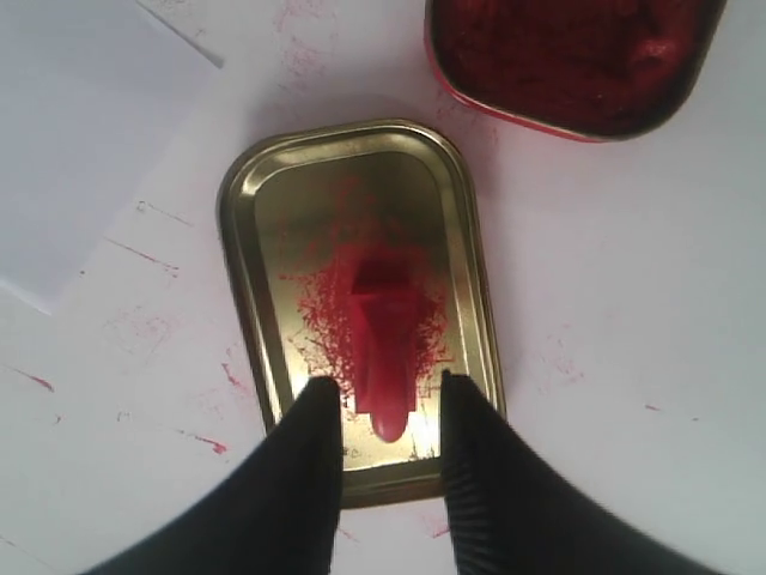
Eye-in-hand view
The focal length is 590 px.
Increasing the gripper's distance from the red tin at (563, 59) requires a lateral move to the left.
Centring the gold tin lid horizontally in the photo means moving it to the right.
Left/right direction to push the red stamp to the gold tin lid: left.
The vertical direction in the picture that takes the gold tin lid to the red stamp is down.
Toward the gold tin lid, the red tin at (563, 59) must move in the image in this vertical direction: down.
